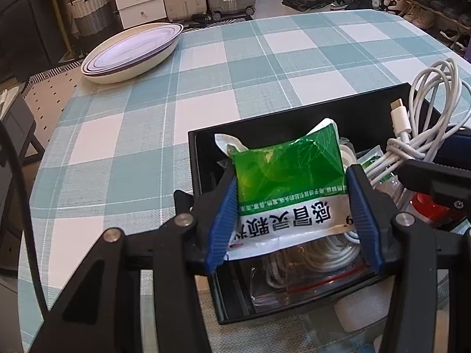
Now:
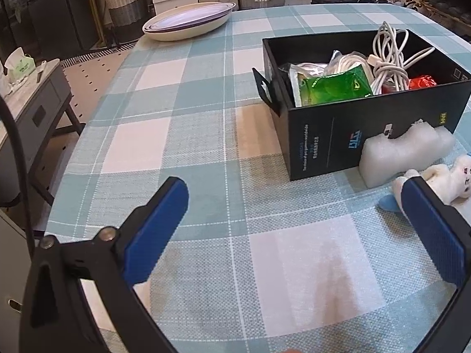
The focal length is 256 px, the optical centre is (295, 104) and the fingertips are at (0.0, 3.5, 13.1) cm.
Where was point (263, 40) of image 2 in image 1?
[189, 134]
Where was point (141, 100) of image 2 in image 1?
[75, 182]
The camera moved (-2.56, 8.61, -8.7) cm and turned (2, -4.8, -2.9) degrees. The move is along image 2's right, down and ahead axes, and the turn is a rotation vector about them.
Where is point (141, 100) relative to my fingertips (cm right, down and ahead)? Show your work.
In image 1: (75, 182)
Lens distortion: too large to triangulate
Depth by eye ≈ 29.3 cm
Right of the camera ≈ -20.3 cm
Down from the camera ≈ -0.6 cm
From the fingertips = (right, down, depth) - fingertips = (-20.3, -0.6, 29.3) - (0.0, 3.5, 13.1) = (-20.3, -4.1, 16.2) cm
Between the fingers? no
